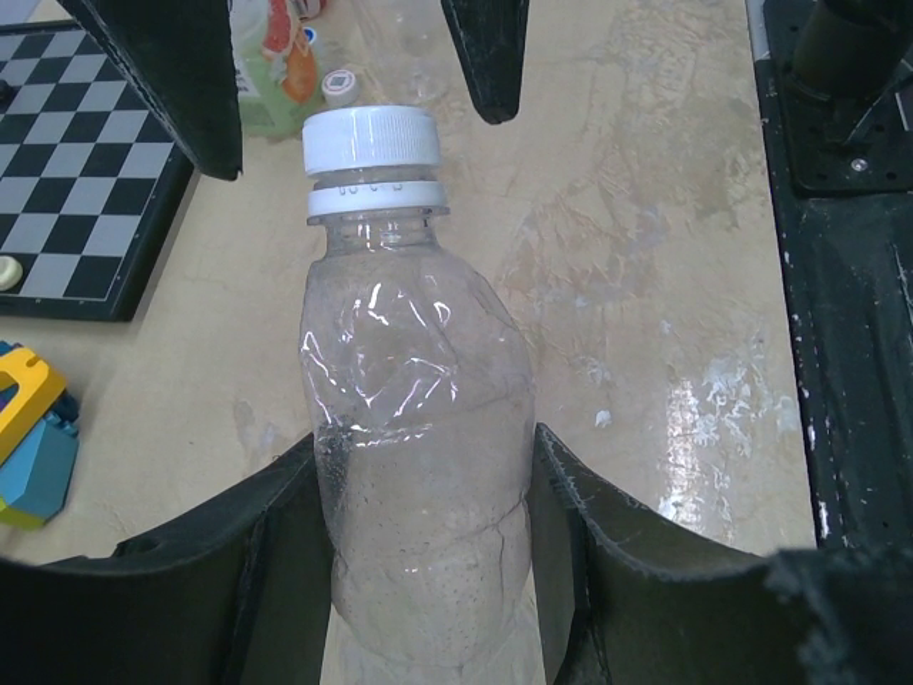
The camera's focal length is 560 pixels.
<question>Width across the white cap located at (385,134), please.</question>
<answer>1.2 centimeters.</answer>
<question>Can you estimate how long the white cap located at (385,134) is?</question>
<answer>2.8 centimeters.</answer>
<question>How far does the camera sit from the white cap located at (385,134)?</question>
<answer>11.2 centimeters.</answer>
